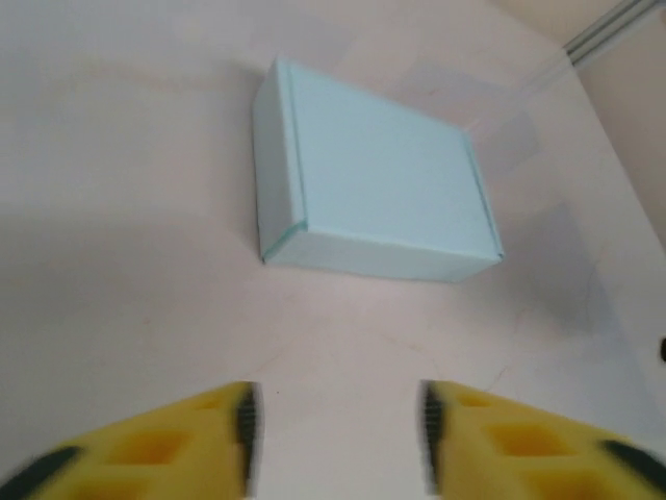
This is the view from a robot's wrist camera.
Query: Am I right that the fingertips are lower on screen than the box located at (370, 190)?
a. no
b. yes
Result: b
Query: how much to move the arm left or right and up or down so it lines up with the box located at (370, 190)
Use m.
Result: Right 0.017 m, up 0.006 m
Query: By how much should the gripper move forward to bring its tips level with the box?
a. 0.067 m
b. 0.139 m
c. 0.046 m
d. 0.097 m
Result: b
